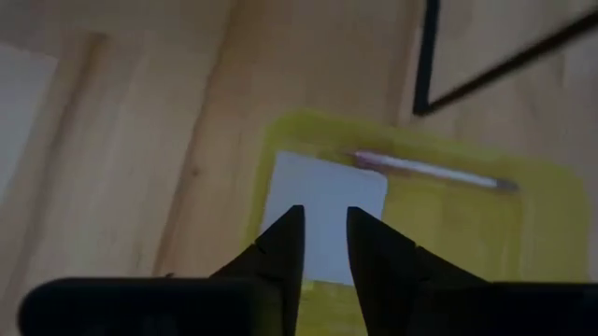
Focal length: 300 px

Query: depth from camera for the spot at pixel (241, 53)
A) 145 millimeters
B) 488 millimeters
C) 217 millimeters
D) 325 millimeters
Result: C) 217 millimeters
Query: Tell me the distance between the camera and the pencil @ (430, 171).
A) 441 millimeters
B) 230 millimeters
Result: B) 230 millimeters
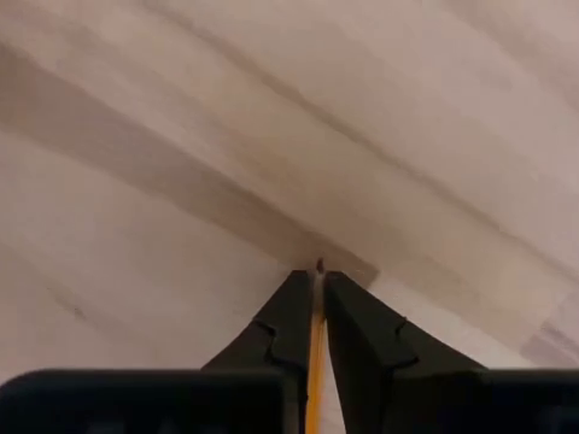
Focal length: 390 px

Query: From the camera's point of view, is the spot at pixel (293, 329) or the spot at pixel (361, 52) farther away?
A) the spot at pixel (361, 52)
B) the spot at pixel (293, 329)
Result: A) the spot at pixel (361, 52)
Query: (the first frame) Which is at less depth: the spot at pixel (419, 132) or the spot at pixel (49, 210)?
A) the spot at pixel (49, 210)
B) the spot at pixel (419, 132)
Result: A) the spot at pixel (49, 210)
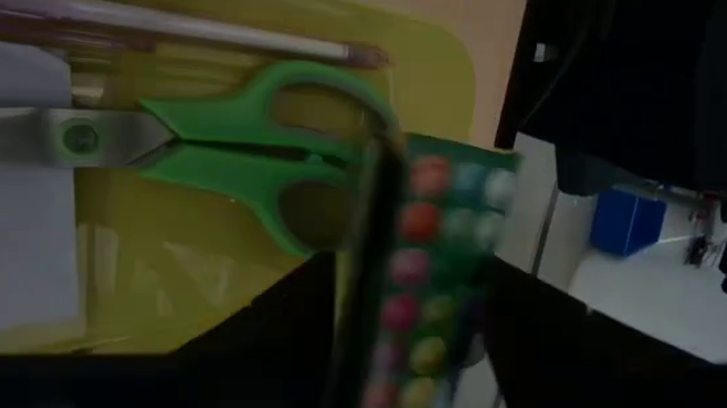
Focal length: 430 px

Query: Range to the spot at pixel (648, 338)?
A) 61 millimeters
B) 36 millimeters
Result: A) 61 millimeters
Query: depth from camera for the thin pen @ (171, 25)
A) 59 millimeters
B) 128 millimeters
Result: B) 128 millimeters
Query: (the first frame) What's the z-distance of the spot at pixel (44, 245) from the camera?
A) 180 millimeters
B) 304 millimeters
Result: A) 180 millimeters
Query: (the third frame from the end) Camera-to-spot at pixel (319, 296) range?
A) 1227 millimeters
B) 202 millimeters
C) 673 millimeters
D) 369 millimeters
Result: B) 202 millimeters
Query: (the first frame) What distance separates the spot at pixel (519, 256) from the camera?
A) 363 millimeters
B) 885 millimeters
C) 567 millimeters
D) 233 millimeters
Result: D) 233 millimeters
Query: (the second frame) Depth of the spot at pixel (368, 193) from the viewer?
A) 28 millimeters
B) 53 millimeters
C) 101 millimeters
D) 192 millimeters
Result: C) 101 millimeters
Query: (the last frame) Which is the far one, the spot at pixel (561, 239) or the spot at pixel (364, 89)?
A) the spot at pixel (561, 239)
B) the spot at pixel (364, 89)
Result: A) the spot at pixel (561, 239)
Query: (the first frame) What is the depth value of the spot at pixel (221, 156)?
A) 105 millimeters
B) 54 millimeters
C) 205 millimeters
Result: C) 205 millimeters
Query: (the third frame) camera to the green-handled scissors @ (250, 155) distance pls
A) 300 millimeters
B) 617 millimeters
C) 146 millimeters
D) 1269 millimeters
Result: C) 146 millimeters
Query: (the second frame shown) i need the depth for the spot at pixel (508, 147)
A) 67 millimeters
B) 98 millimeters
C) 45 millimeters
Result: B) 98 millimeters
